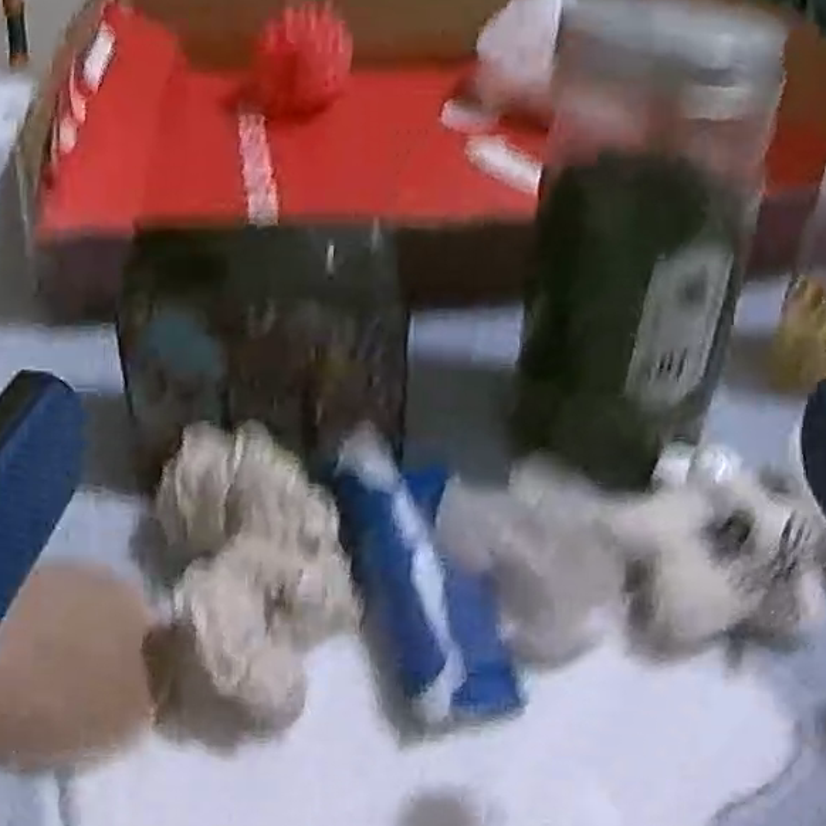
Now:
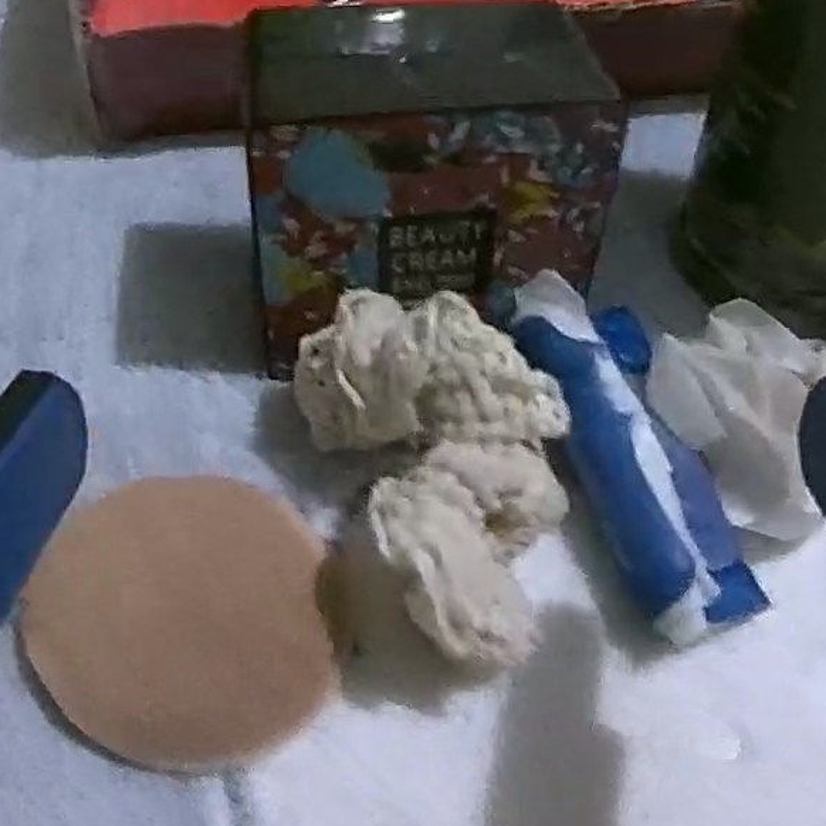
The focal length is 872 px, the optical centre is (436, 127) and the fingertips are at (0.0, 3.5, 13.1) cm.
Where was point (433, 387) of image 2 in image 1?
[234, 495]
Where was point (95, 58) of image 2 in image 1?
[40, 254]
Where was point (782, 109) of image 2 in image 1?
[570, 299]
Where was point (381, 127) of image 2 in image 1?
[212, 306]
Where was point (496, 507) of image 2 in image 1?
[274, 590]
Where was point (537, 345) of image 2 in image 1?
[349, 486]
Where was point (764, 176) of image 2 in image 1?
[564, 356]
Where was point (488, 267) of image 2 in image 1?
[312, 423]
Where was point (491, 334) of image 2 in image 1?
[281, 462]
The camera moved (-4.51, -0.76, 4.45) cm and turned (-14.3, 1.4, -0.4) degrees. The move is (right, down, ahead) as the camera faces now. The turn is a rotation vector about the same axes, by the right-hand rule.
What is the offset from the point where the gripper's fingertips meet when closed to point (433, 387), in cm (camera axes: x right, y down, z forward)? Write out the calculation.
Same point in image 1: (234, 495)
Lens distortion: too large to triangulate
Depth ≈ 13.5 cm
Right of the camera = (x − centre x) × depth ÷ focal length = (433 − 436) × 13.5 ÷ 872 = 0.0 cm
Down from the camera = (y − centre y) × depth ÷ focal length = (387 − 127) × 13.5 ÷ 872 = 4.0 cm
Offset = (right, down, depth) − fingertips = (0.0, 4.0, 13.5) − (0.0, 3.5, 13.1) = (0.0, 0.5, 0.4) cm
Is that point where the fingertips would close? yes
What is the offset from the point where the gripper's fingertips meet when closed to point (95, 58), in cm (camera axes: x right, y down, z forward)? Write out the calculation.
Same point in image 1: (40, 254)
Lens distortion: too large to triangulate
Depth ≈ 20.4 cm
Right of the camera ≈ -8.4 cm
Down from the camera ≈ -1.7 cm
Offset = (right, down, depth) − fingertips = (-8.4, -1.7, 20.4) − (0.0, 3.5, 13.1) = (-8.4, -5.2, 7.3) cm
Is that point where the fingertips would close? no
